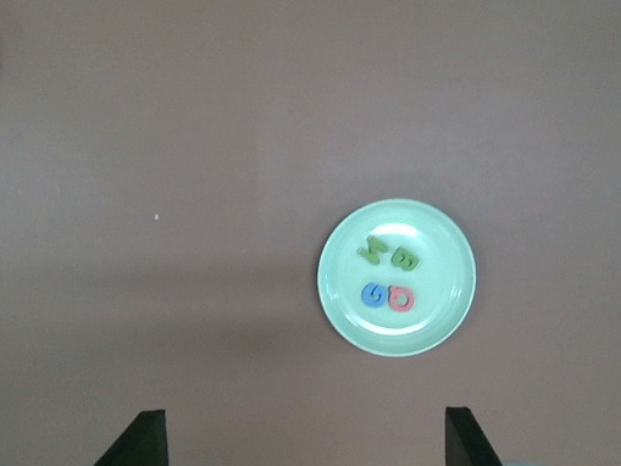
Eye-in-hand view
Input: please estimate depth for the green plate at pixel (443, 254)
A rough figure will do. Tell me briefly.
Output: Roughly 60 centimeters.
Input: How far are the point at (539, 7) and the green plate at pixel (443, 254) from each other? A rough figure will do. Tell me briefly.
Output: approx 33 centimeters
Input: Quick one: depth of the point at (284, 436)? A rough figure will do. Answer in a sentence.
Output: It's roughly 63 centimeters from the lens.
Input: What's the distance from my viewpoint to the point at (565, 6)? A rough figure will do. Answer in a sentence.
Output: That's 58 centimeters.
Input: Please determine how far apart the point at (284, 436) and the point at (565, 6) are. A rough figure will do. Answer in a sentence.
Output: That's roughly 66 centimeters.
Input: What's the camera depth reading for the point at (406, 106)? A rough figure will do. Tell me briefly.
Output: 60 centimeters from the camera.
